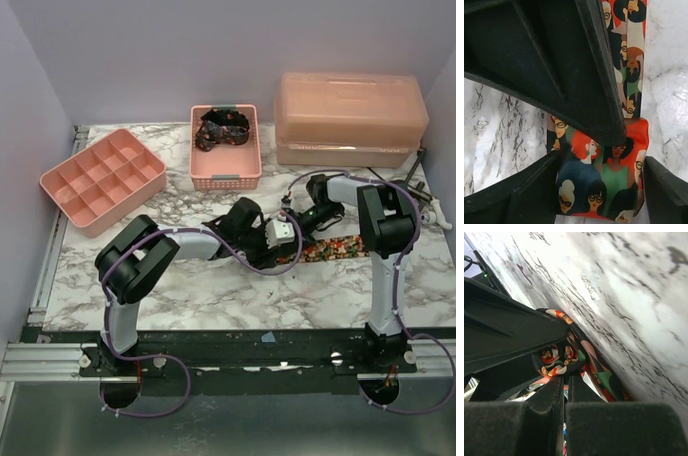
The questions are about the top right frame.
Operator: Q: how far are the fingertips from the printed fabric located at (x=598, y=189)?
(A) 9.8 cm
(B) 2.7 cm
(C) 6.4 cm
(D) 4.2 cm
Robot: (B) 2.7 cm
